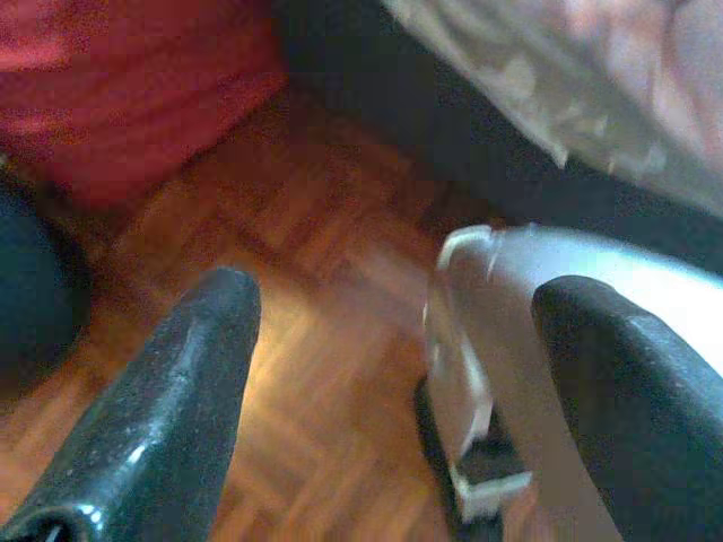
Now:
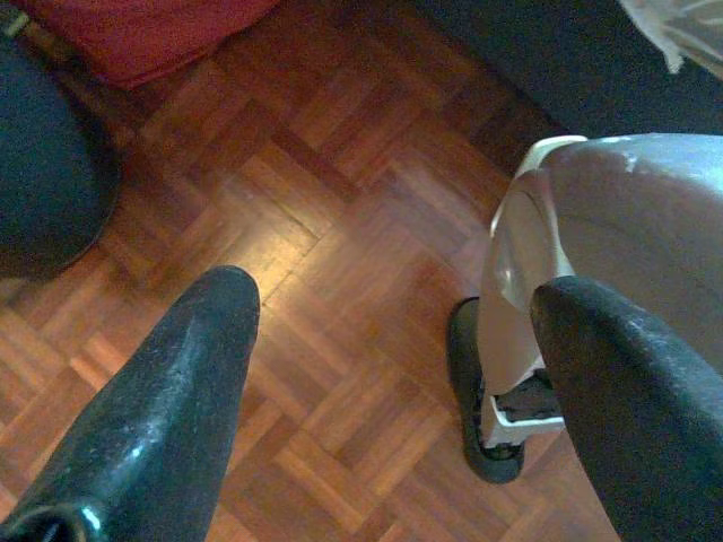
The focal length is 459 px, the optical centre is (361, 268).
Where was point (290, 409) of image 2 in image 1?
[271, 502]
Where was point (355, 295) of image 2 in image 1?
[324, 380]
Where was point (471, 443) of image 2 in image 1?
[450, 518]
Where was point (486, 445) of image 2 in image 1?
[463, 519]
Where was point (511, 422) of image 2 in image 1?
[474, 488]
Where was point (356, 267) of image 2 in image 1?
[323, 353]
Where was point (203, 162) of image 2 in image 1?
[172, 269]
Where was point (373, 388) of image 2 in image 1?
[350, 472]
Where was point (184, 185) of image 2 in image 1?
[155, 292]
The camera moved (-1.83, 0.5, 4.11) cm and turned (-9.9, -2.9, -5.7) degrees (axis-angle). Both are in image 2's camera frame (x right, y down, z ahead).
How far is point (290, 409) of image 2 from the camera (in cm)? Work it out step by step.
In image 1: (271, 502)
Lens distortion: small
With the camera's turn undone = (271, 502) rotated by (9.9, 2.9, 5.7) degrees = (283, 400)
Shift in y = 400 − 409 = -9 px, too small to triangulate
Depth by eye ≈ 53.5 cm
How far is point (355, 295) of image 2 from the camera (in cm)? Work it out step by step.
In image 1: (324, 380)
Lens distortion: small
With the camera's turn undone = (324, 380) rotated by (9.9, 2.9, 5.7) degrees = (341, 296)
Shift in x = 341 − 355 = -14 px
Pixels from centre = 341 − 361 = -20 px
Depth = (focal length × move right − pixels from centre × move ahead) ÷ shift = (459 × (-1.83) − (-20) × 4.11) ÷ (-14) = (-839.97 − (-82.2)) ÷ (-14) = -757.77 ÷ (-14) = 54.1 cm
